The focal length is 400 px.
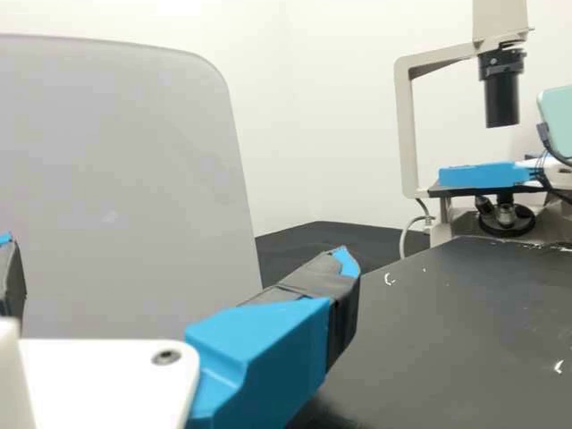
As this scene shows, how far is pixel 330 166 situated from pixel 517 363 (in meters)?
0.987

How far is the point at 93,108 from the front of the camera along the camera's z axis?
11.30 inches

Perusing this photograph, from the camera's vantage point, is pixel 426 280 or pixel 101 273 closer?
pixel 101 273

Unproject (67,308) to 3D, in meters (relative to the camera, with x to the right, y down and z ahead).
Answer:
(-0.147, 0.063, 0.275)

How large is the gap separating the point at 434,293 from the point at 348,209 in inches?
32.98

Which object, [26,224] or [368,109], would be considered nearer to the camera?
[26,224]

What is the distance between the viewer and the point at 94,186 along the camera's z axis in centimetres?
28.8

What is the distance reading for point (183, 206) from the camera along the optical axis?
0.335 meters

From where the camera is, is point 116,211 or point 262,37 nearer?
point 116,211

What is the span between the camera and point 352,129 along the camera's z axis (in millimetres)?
1110

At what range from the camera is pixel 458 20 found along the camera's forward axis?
0.842 metres

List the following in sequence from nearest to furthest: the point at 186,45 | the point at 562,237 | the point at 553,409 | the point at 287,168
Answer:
the point at 553,409 < the point at 562,237 < the point at 186,45 < the point at 287,168

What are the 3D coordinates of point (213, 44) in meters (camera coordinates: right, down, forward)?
(-0.187, -0.455, 1.067)

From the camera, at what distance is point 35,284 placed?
264 millimetres

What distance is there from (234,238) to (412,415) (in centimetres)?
21.1

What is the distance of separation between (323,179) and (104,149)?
0.983m

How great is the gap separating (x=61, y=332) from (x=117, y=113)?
158 mm

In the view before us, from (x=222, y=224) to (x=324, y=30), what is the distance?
3.017 feet

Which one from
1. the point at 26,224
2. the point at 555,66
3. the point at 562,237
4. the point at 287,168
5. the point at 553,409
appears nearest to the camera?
the point at 553,409

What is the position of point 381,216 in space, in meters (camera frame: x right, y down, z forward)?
(0.269, 0.002, 1.106)

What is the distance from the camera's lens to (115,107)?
298 mm

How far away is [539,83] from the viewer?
0.727 m

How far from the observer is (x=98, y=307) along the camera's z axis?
28.8 centimetres
